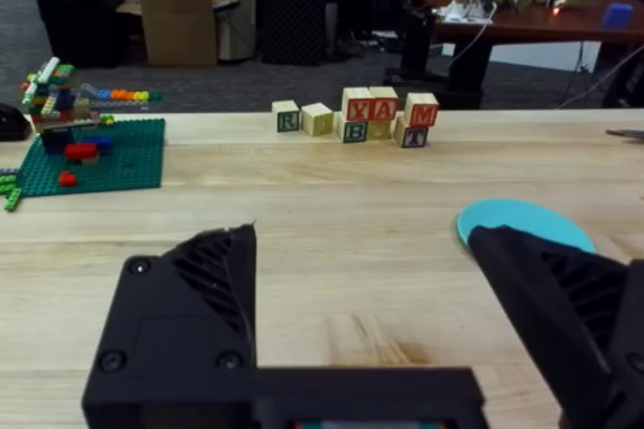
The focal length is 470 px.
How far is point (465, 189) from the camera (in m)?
0.511
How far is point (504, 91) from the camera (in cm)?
279.4
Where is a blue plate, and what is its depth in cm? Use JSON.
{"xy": [489, 213], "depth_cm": 46.7}
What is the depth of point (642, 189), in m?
0.509
